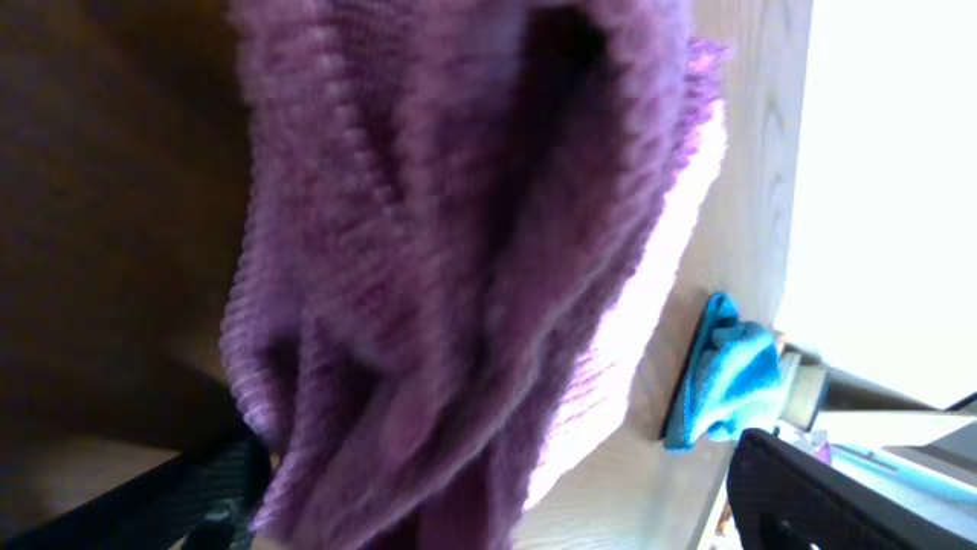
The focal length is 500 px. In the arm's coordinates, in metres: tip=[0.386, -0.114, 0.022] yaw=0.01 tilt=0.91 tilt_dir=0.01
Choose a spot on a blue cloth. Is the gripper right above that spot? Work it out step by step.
Blue cloth: pixel (730, 390)
Going straight down, the gripper lands at: (358, 372)
Error right in the image ≈ 0.287 m
Error up in the image ≈ -0.167 m
Image right, in the arm's axes = (cos(yaw), sin(yaw)) = (cos(0.01), sin(0.01)) = (1.000, 0.010)
Image up, in the arm's axes = (-sin(yaw), cos(yaw)) = (-0.010, 1.000)
Move = error right × image right + error up × image up = 0.287 × (1.000, 0.010) + (-0.167) × (-0.010, 1.000) = (0.289, -0.164) m
Target = tip + move = (0.386, -0.114) + (0.289, -0.164) = (0.675, -0.278) m
Distance to move = √(0.289² + (-0.164)²) = 0.332 m
Lined up (within 0.02 m)? 0.332 ≥ 0.02, so no
